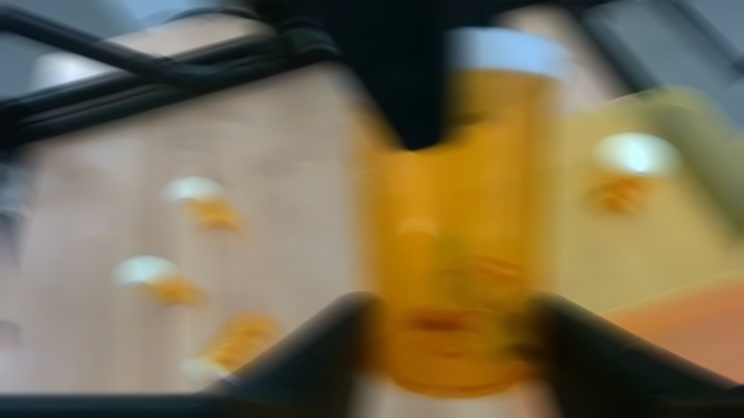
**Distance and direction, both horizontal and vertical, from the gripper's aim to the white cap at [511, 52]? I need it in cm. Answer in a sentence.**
Correction is 0.9 centimetres to the right and 6.0 centimetres up.

